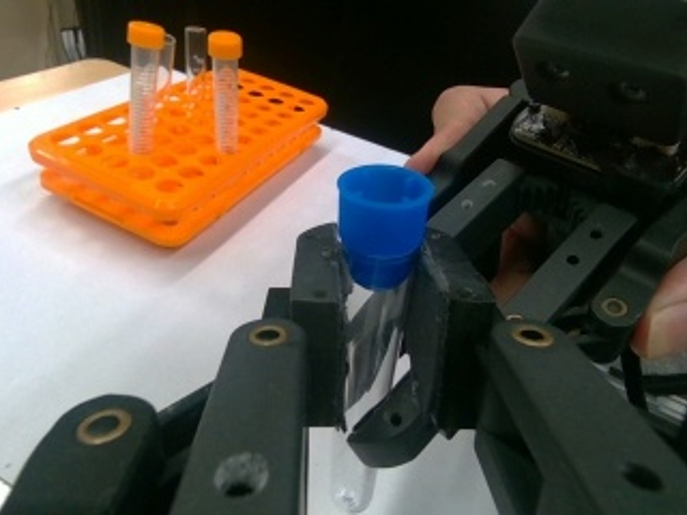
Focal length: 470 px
Could you check if pixel column 151, row 80 is closer to the camera than 25 inches? Yes
Camera distance of pixel column 630, row 260? Approx. 4.4 inches
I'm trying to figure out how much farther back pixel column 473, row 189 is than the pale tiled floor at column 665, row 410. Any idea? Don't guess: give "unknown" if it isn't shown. unknown
